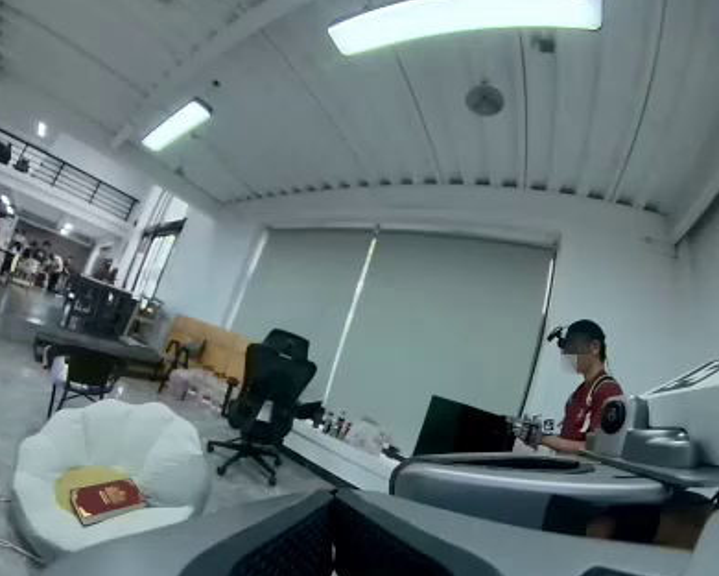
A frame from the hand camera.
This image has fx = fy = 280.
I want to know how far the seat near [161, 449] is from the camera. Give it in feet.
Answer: The distance between the lens and the seat near [161, 449] is 3.1 ft.
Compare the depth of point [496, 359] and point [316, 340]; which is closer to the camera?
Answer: In this photo, of point [496, 359] and point [316, 340], the one closer to the camera is point [496, 359].
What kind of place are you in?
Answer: I'm in a spacious indoor workspace with high ceilings and an open area beyond it.
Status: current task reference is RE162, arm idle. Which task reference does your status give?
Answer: The task reference is RE162.
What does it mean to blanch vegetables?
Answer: Boil them briefly, then chill in ice water
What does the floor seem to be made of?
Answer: Polished concrete, by the look of it
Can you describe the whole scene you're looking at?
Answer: I see a large, bright indoor space with a ridged white ceiling, hanging lights and big windows covered by grey blinds. A person in a red top and dark cap stands at the right near a dark screen, with an office chair by a white counter in the middle. At the left there is a soft white seat with a red book on it, and more people are far off in the background.
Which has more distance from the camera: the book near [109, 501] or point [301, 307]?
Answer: Between point [301, 307] and the book near [109, 501], the one lying at greater depth is point [301, 307].
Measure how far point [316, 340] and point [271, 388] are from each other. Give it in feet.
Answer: Point [316, 340] and point [271, 388] are 3.7 ft apart.
